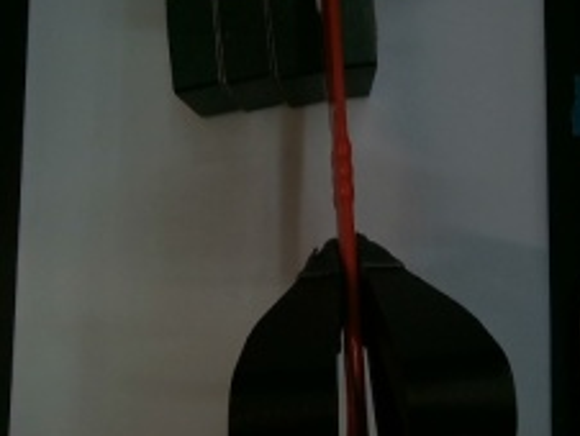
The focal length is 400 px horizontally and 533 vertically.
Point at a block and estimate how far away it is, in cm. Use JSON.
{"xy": [196, 80], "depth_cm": 16.5}
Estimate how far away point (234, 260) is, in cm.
20.6
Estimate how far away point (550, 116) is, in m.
0.204
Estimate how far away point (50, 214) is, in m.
0.210
